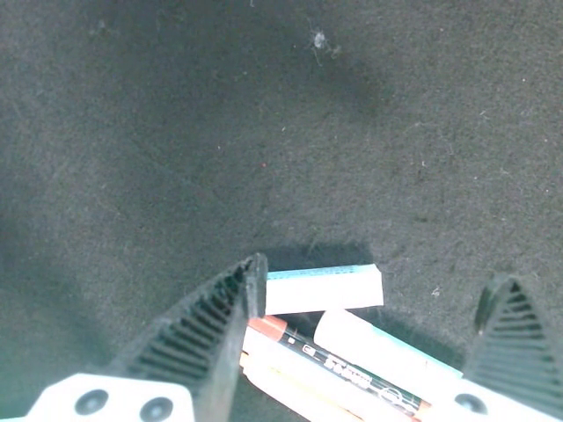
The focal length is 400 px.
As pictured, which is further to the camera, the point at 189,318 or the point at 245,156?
the point at 245,156

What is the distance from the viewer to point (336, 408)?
0.20 meters

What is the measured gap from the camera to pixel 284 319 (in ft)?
0.65

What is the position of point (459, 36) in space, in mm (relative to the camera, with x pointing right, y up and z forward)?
(78, 82, 186)

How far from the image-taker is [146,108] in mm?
192

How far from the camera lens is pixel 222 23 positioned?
187 mm

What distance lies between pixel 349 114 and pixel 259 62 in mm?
50

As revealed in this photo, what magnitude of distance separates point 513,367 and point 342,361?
0.12 metres

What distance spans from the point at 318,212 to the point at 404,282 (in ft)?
0.18

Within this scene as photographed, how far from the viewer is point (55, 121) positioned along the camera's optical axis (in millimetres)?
193

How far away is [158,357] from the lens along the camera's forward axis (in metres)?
0.09

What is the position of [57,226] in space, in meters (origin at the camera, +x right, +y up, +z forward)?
(-0.117, -0.007, 0.198)

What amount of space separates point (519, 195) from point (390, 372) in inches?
4.15

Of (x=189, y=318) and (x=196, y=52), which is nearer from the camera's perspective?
(x=189, y=318)

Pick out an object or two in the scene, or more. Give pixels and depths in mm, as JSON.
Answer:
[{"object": "white eraser", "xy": [321, 288], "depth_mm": 186}, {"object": "red pen", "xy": [339, 362], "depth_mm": 193}, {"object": "white marker", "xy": [378, 345], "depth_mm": 189}]

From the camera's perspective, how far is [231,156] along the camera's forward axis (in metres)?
0.19

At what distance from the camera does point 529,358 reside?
8.6 centimetres
